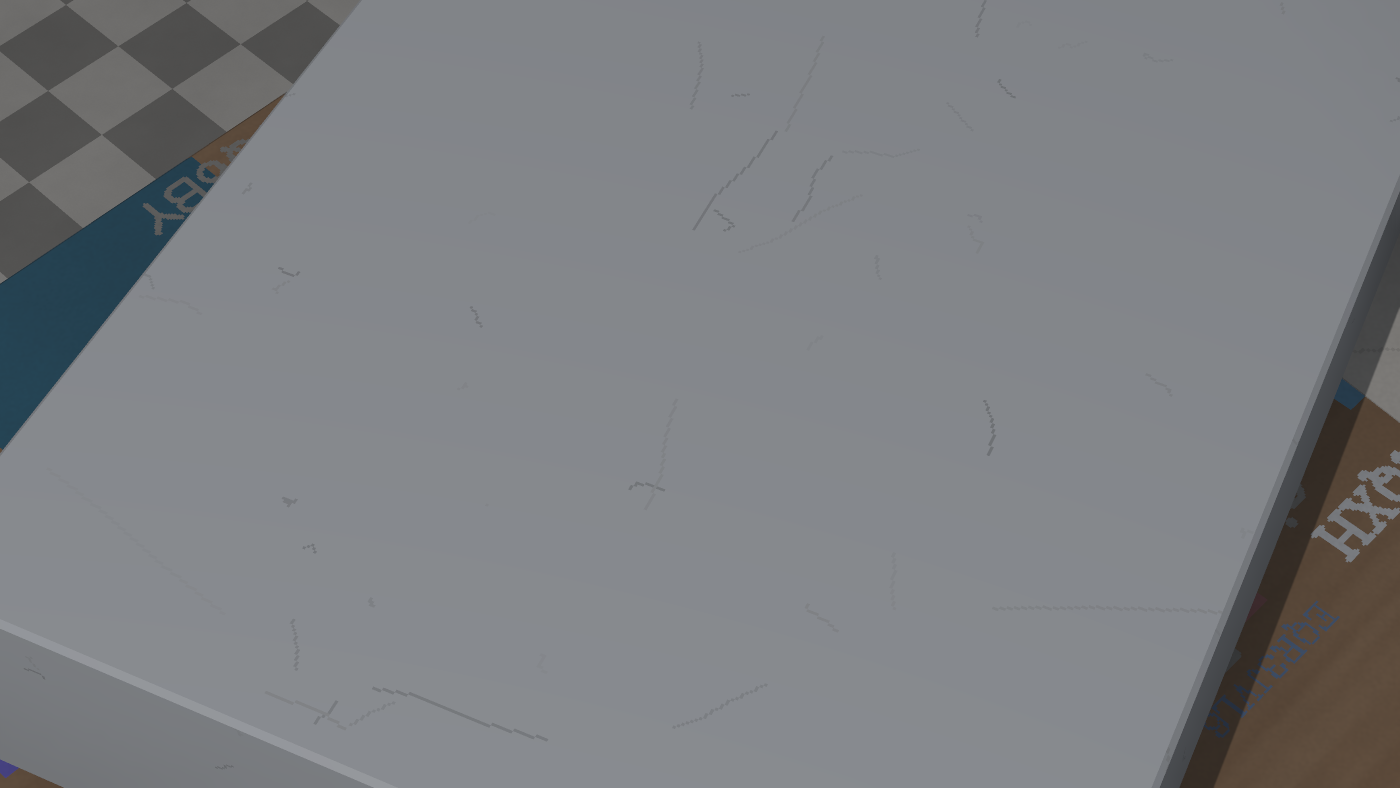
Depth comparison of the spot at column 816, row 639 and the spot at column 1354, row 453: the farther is the spot at column 1354, row 453.
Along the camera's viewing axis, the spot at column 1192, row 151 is 34.9 cm out.
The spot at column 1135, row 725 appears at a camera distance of 29.3 cm.
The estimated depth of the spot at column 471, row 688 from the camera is 29.7 cm.
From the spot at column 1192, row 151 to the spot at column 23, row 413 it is 17.5 cm.
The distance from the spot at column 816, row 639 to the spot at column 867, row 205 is 7.0 cm.
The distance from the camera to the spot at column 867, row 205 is 34.3 cm.
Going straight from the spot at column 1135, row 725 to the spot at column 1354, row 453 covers 9.3 cm.
